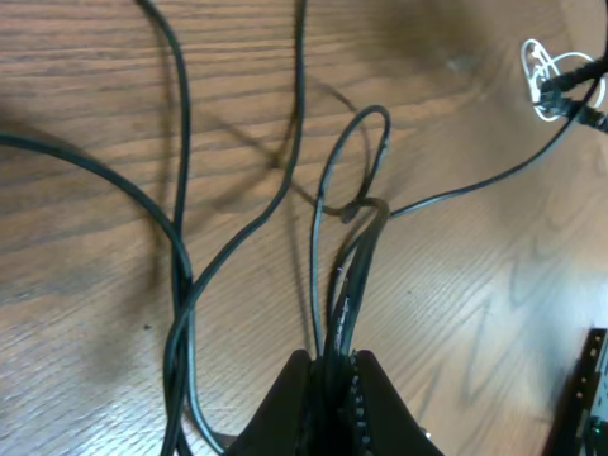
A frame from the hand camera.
the surface at x=519, y=93 camera distance (cm): 53.4
distance from camera to the surface at x=355, y=364 (cm): 8.6
depth of the surface at x=503, y=314 (cm): 41.0
depth of the surface at x=253, y=209 (cm): 23.4
the surface at x=407, y=433 distance from viewpoint (cm): 5.9
far object the surface at x=41, y=399 vs the surface at x=471, y=405: surface at x=471, y=405
